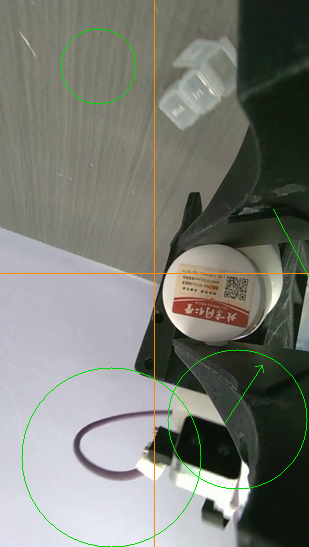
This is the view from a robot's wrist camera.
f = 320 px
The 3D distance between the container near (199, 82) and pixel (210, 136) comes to 8.0 cm.
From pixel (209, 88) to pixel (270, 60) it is 33.2 cm.
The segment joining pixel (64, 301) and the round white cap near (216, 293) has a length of 67.8 cm.
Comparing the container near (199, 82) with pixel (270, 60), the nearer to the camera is pixel (270, 60).
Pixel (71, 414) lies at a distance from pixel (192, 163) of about 54.7 cm.
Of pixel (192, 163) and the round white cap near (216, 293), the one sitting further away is pixel (192, 163).
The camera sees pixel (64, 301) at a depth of 75.8 cm.
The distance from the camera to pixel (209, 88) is 32.2 cm.
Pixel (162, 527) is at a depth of 62.8 cm.
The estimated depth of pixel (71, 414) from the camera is 66.5 cm.
